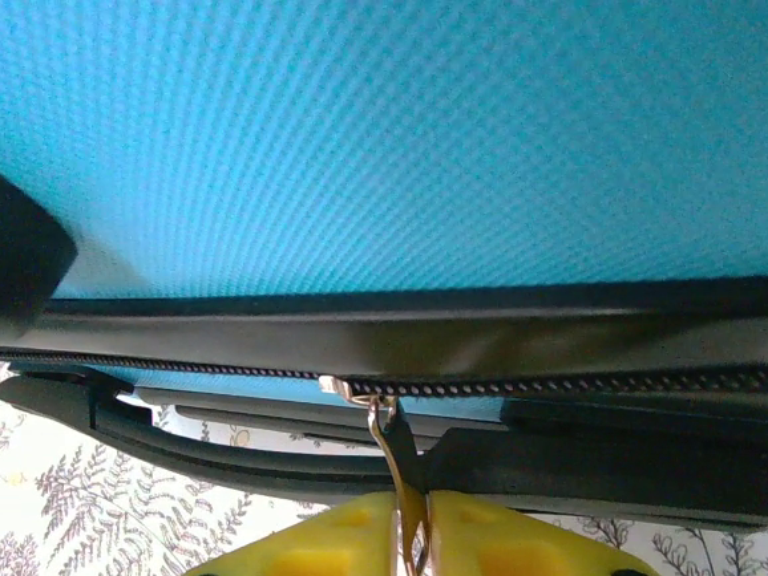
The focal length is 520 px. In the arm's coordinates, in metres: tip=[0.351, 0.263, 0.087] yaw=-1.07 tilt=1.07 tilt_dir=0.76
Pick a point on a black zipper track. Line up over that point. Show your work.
Black zipper track: at (688, 378)
Going straight down, the gripper lands at: (414, 515)
Error right in the image ≈ 0.048 m
Error up in the image ≈ 0.008 m
Image right, in the arm's axes = (cos(yaw), sin(yaw)) = (cos(-1.07), sin(-1.07)) = (0.480, -0.877)
Image up, in the arm's axes = (-sin(yaw), cos(yaw)) = (0.877, 0.480)
Move = error right × image right + error up × image up = 0.048 × (0.480, -0.877) + 0.008 × (0.877, 0.480) = (0.030, -0.038) m
Goal = tip + move = (0.351, 0.263) + (0.030, -0.038) = (0.381, 0.225) m
Length of the move = √(0.030² + (-0.038)²) = 0.048 m
Already lined up (within 0.02 m)? 0.048 ≥ 0.02, so no
